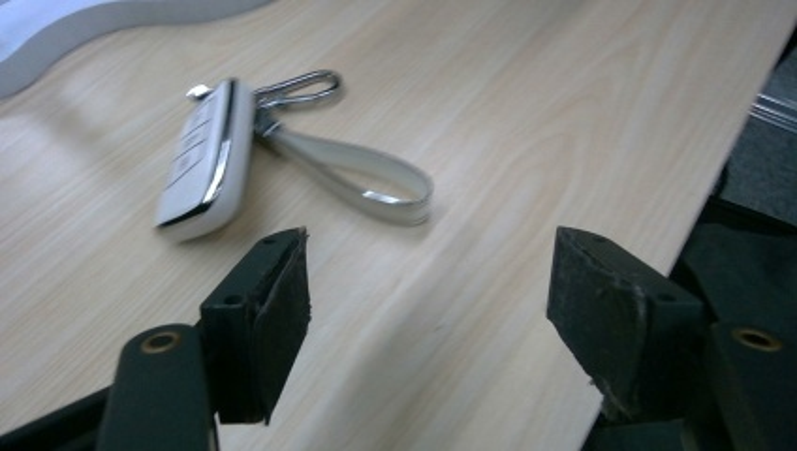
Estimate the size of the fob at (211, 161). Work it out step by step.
Actual span ≈ 6.7 cm
Opposite edges: (188, 237), (237, 81)
Span in the image = √((237 - 188)² + (237 - 81)²) = 164 px
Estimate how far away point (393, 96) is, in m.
0.204
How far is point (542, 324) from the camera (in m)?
0.148
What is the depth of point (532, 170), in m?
0.182
